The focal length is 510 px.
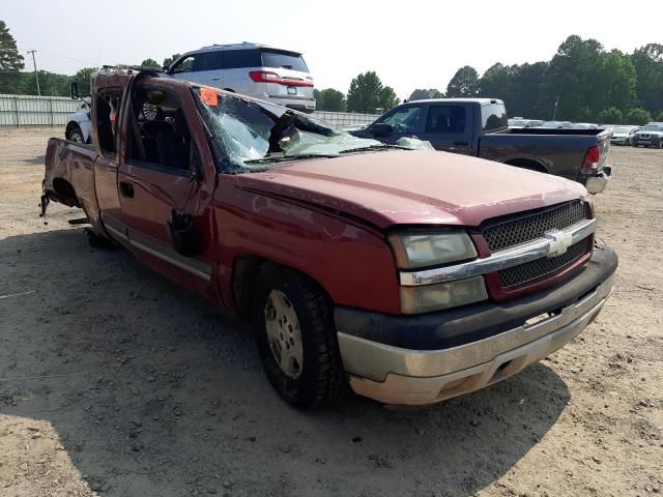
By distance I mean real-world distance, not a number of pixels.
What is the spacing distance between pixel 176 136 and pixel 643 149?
34.8 m

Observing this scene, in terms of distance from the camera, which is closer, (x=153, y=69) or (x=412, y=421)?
(x=412, y=421)

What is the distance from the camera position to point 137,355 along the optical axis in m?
3.49

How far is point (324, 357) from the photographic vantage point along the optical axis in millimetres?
2508

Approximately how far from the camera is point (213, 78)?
41.4ft

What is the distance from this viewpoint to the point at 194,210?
3.26 metres

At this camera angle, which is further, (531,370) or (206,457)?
(531,370)

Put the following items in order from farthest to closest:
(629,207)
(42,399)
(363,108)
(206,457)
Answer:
(363,108)
(629,207)
(42,399)
(206,457)

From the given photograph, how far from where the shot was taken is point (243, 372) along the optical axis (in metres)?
3.30

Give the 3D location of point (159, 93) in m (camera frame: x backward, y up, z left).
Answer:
(-3.84, 1.17, 1.30)

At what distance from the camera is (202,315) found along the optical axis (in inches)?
164

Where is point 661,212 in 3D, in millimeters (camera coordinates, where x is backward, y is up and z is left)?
(-8984, 631, -5827)

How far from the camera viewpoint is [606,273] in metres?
2.96

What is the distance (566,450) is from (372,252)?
146cm

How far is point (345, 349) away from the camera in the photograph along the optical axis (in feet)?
7.68

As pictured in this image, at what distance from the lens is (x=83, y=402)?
2.93 metres

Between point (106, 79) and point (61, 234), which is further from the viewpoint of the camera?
point (61, 234)

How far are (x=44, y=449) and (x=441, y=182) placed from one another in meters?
2.44

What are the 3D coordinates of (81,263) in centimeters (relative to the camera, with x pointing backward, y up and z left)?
(-540, -16, 266)

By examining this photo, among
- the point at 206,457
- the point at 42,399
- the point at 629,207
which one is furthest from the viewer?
the point at 629,207

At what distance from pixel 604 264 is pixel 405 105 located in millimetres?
6304

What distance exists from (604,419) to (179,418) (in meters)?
2.35

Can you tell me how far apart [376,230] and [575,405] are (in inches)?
68.1
